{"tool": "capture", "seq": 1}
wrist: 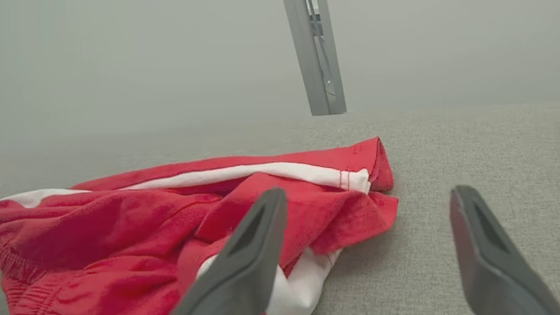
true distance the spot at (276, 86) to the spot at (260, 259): 73.5 cm
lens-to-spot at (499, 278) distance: 7.2 cm
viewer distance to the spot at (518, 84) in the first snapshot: 63.7 cm
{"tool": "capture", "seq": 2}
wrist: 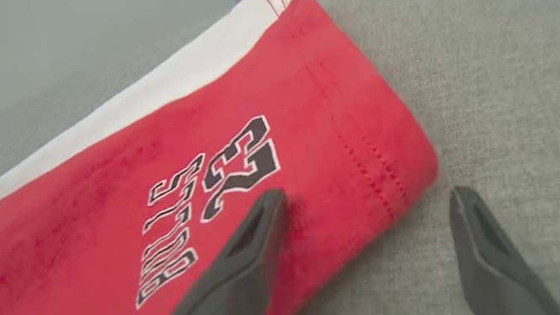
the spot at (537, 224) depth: 9.6 cm
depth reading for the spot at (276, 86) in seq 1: 80.3 cm
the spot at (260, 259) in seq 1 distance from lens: 8.5 cm
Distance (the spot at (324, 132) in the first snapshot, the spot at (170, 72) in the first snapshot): 50.9 cm
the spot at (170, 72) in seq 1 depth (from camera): 86.3 cm
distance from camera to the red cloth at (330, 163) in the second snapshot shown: 11.6 cm
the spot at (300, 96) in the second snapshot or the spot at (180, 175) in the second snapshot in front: The spot at (300, 96) in the second snapshot
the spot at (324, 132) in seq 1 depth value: 44.8 cm
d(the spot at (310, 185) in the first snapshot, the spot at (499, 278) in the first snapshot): 17.1 cm
